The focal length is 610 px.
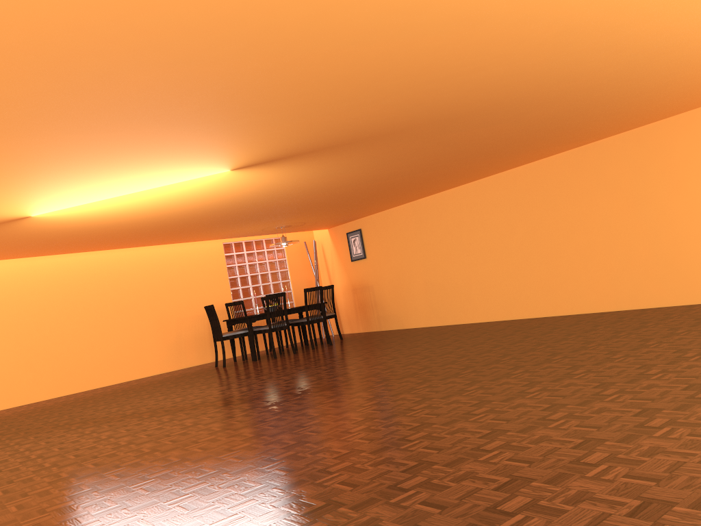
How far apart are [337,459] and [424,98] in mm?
2171

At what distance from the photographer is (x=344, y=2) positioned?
2.24 m

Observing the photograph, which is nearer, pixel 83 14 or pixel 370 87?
pixel 83 14

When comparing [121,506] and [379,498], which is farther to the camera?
[121,506]

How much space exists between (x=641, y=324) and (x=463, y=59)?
2892 millimetres

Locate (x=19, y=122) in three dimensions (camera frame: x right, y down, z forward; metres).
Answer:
(-1.56, -0.66, 2.86)

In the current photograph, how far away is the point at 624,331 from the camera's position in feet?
15.2

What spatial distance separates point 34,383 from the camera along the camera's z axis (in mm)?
7384

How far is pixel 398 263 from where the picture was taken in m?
8.60

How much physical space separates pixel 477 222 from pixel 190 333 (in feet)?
14.1

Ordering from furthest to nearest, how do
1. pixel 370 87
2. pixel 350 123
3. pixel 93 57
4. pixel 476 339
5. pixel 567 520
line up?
pixel 476 339 > pixel 350 123 > pixel 370 87 > pixel 93 57 > pixel 567 520

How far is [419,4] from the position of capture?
2361 millimetres

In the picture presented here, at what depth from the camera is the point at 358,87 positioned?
10.5 ft

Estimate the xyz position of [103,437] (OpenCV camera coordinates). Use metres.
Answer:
(-1.62, 1.15, 3.98)

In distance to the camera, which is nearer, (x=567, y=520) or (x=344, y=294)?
(x=567, y=520)

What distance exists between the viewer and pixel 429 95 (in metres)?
3.57

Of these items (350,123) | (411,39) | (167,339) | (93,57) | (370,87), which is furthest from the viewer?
(167,339)

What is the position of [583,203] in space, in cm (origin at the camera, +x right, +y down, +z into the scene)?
(241, -62, 628)

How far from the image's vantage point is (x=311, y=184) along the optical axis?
5714 mm

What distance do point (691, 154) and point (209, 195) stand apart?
169 inches

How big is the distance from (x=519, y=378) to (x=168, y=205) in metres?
3.52

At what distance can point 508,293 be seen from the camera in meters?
7.15

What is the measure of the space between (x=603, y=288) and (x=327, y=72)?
4.42 meters
